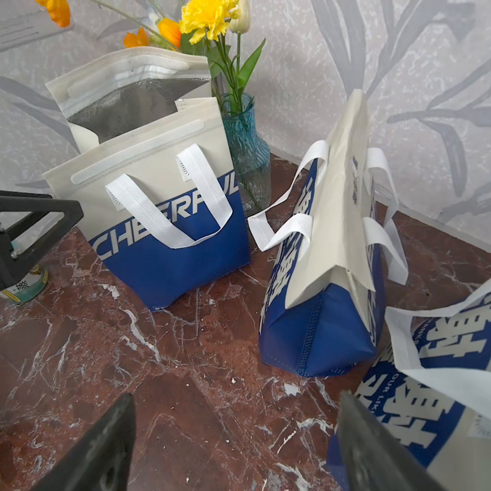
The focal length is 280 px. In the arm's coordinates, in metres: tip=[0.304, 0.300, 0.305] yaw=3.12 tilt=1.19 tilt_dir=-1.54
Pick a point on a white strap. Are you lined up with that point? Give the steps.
White strap: at (125, 191)
Spot straight below the gripper: (271, 477)
Error right in the image ≈ -0.135 m
Error up in the image ≈ 0.220 m
Image right, in the arm's axes = (cos(yaw), sin(yaw)) = (cos(3.12), sin(3.12)) = (-1.000, 0.022)
Image up, in the arm's axes = (-sin(yaw), cos(yaw)) = (-0.022, -1.000)
Move = error right × image right + error up × image up = -0.135 × (-1.000, 0.022) + 0.220 × (-0.022, -1.000) = (0.130, -0.223) m
Target = tip + move = (0.304, 0.300) + (0.130, -0.223) = (0.434, 0.077) m
Distance to move = √(0.130² + (-0.223)²) = 0.258 m
Lined up (within 0.02 m)? 0.258 ≥ 0.02, so no
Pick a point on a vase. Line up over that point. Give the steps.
Vase: at (250, 154)
Spot straight below the gripper: (271, 477)
Error right in the image ≈ 0.001 m
Error up in the image ≈ 0.403 m
Image right, in the arm's axes = (cos(yaw), sin(yaw)) = (cos(3.12), sin(3.12)) = (-1.000, 0.022)
Image up, in the arm's axes = (-sin(yaw), cos(yaw)) = (-0.022, -1.000)
Move = error right × image right + error up × image up = 0.001 × (-1.000, 0.022) + 0.403 × (-0.022, -1.000) = (-0.010, -0.403) m
Target = tip + move = (0.304, 0.300) + (-0.010, -0.403) = (0.294, -0.103) m
Distance to move = √((-0.010)² + (-0.403)²) = 0.403 m
Lined up before moving (within 0.02 m)? 0.403 ≥ 0.02, so no
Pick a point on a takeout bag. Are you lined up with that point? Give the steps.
Takeout bag: at (324, 304)
Spot straight below the gripper: (271, 477)
Error right in the image ≈ 0.063 m
Error up in the image ≈ 0.106 m
Image right, in the arm's axes = (cos(yaw), sin(yaw)) = (cos(3.12), sin(3.12)) = (-1.000, 0.022)
Image up, in the arm's axes = (-sin(yaw), cos(yaw)) = (-0.022, -1.000)
Move = error right × image right + error up × image up = 0.063 × (-1.000, 0.022) + 0.106 × (-0.022, -1.000) = (-0.065, -0.105) m
Target = tip + move = (0.304, 0.300) + (-0.065, -0.105) = (0.239, 0.195) m
Distance to move = √((-0.065)² + (-0.105)²) = 0.123 m
Lined up (within 0.02 m)? 0.123 ≥ 0.02, so no
